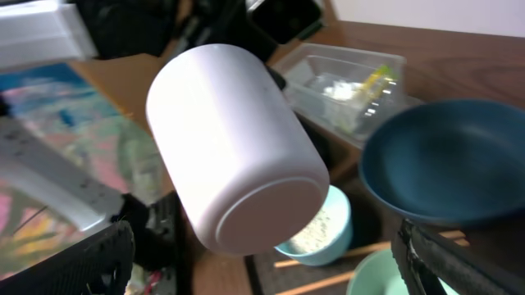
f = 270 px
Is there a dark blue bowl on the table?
Yes, a dark blue bowl sits on the right side of the table.
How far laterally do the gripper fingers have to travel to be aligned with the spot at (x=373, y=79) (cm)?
right 19.5
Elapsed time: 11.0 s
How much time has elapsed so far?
11.0 seconds have elapsed.
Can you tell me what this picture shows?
A robot arm or gripper with a white cylindrical part is over a dark wooden table holding a blue bowl, a clear plastic container, smaller light-coloured dishes and thin wooden sticks, with a blurry colourful area to the left.
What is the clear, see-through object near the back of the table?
A clear plastic container
